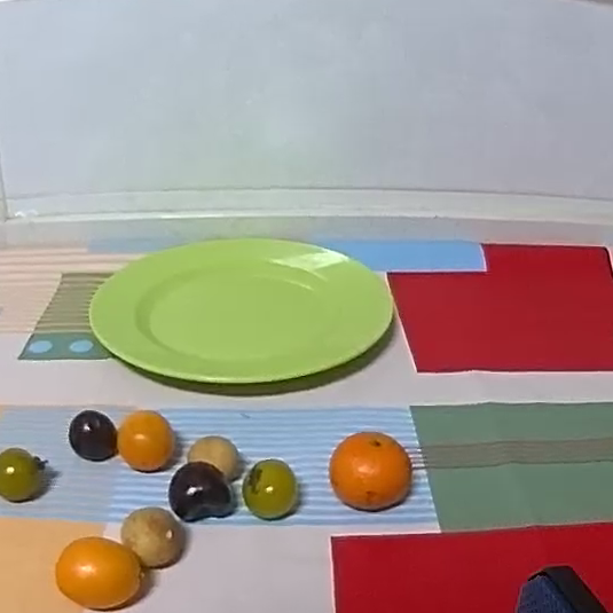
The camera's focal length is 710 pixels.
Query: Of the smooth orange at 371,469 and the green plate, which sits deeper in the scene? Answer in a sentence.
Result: The green plate is deeper.
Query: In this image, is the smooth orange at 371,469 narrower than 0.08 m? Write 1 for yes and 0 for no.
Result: 1
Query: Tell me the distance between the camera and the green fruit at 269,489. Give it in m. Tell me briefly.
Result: Approximately 0.334 m.
